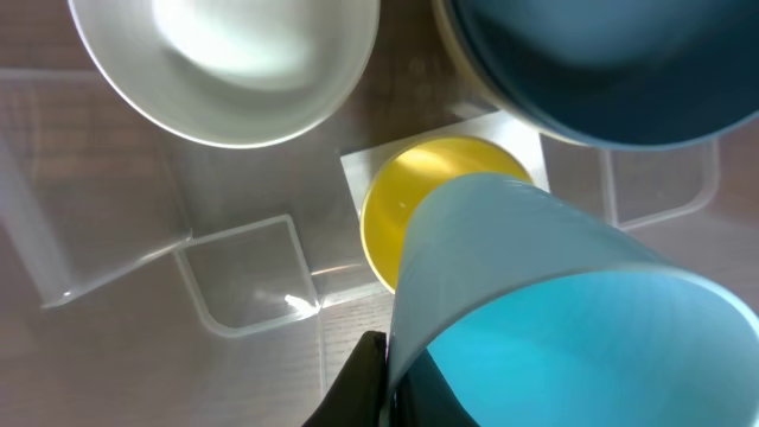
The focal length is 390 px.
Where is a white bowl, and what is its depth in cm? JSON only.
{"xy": [228, 106], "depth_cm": 19.7}
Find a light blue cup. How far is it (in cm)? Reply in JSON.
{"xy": [573, 333], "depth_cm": 13.0}
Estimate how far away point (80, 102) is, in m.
0.22
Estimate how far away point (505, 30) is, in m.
0.20
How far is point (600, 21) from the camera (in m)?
0.20
